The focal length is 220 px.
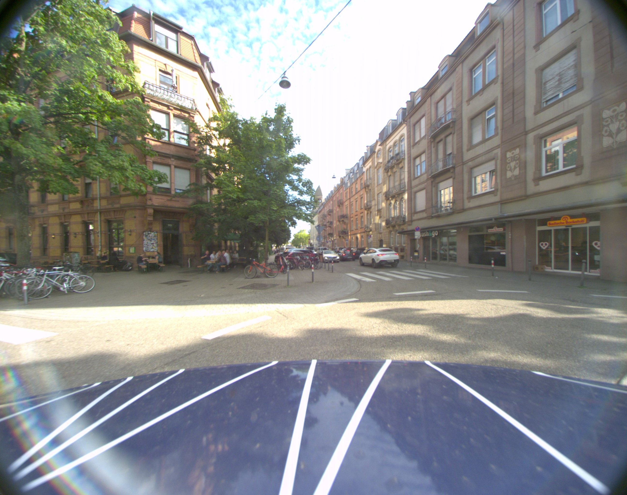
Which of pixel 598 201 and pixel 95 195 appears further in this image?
pixel 95 195

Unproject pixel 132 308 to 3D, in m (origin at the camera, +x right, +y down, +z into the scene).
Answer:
(-5.55, 1.77, 6.70)

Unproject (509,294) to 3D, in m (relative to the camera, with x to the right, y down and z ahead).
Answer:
(6.74, 1.53, 7.63)

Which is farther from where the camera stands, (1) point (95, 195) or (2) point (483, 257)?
(1) point (95, 195)

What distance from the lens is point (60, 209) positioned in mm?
17465

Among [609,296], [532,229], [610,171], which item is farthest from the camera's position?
[532,229]

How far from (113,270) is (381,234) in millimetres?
28292

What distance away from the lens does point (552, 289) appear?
27.6 ft

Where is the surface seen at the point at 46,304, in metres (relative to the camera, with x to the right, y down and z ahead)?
(-8.97, 1.81, 7.36)

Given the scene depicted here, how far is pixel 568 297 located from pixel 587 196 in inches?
239

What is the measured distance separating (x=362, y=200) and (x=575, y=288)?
32490mm

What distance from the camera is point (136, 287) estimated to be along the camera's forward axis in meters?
10.0

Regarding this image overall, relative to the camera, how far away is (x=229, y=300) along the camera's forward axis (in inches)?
286

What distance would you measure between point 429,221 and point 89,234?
28326 millimetres

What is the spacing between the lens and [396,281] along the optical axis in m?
11.0

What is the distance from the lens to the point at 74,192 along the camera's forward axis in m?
9.36

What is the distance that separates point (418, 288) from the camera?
8868 millimetres

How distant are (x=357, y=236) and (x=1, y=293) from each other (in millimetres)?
39479

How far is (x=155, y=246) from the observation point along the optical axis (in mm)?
15591

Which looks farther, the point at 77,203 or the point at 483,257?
the point at 77,203

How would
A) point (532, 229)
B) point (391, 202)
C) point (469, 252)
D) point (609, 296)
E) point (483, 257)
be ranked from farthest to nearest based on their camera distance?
point (391, 202) → point (469, 252) → point (483, 257) → point (532, 229) → point (609, 296)

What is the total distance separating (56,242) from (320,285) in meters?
22.6

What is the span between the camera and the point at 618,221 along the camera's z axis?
868 centimetres
